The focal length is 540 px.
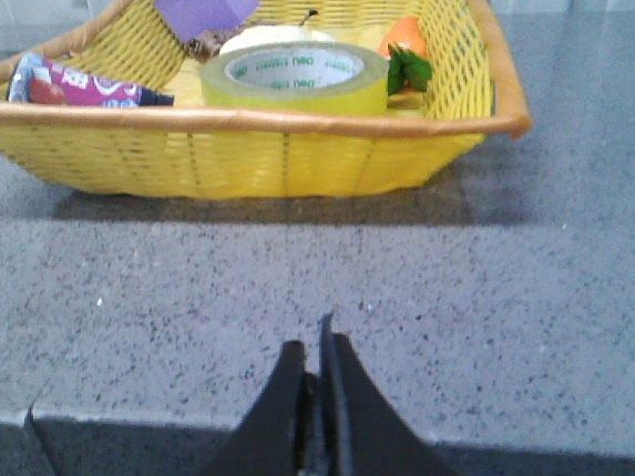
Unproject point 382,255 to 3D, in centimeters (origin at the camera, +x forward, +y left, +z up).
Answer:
(26.0, -3.1, -0.8)

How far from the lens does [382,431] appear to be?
0.258 ft

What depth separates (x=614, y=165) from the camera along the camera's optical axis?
0.330 m

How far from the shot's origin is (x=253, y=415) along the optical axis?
0.084 m

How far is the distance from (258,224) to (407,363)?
11.9 cm

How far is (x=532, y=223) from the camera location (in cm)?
28.0

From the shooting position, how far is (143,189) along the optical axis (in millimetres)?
299

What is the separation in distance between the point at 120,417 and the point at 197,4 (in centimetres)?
38.6

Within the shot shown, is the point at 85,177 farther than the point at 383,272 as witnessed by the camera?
Yes

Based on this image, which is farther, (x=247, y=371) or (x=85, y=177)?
(x=85, y=177)

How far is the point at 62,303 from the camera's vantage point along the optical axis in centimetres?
23.7

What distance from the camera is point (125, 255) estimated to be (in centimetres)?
26.7

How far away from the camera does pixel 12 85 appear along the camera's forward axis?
27.1 cm

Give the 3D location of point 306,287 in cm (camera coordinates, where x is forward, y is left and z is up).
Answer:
(24.2, 0.5, -2.2)

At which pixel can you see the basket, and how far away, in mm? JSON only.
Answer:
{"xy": [234, 155], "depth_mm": 267}

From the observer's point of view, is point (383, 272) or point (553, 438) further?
point (383, 272)

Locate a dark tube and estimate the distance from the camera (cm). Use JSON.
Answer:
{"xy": [78, 89], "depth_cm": 28.6}

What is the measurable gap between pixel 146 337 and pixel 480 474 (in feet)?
0.433

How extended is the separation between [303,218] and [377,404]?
20.9 cm
